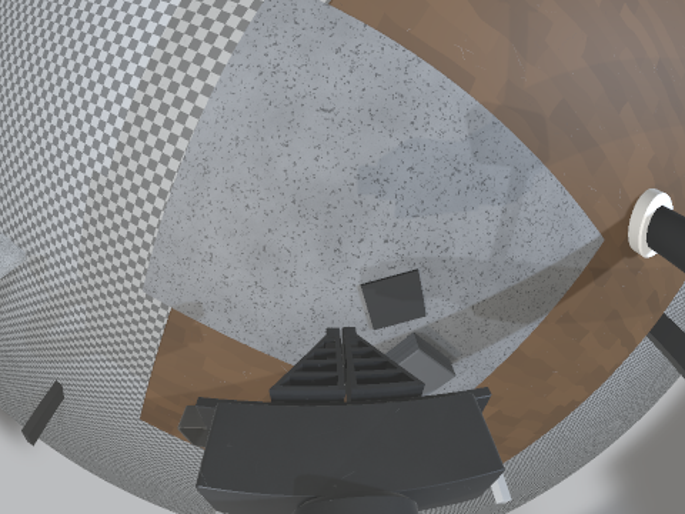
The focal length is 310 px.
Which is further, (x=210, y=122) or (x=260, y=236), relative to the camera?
(x=260, y=236)

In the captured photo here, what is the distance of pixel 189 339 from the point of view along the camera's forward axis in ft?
1.051

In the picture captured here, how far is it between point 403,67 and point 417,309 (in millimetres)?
221

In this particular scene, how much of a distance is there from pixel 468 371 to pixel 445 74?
0.333 meters

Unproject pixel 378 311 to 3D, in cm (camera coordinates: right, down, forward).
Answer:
(3.6, 5.4, 30.2)

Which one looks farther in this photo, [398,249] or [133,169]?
[133,169]

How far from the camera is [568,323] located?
13.25 inches

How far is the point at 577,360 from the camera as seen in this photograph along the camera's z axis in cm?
37.5

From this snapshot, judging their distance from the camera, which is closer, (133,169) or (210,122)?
(210,122)

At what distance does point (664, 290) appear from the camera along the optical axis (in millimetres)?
332

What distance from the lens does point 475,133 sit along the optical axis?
23.1 centimetres

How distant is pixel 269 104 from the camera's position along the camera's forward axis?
0.712 ft

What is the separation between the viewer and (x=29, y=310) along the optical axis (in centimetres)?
116.0

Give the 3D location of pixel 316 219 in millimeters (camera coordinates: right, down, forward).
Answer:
(-22, -32, 261)

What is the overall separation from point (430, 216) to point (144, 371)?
167.9cm

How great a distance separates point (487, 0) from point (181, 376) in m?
0.530

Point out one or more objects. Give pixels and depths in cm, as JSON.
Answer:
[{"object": "tile", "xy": [394, 299], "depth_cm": 29.6}, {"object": "block", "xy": [423, 361], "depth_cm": 30.1}]

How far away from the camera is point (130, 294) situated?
1.120 meters
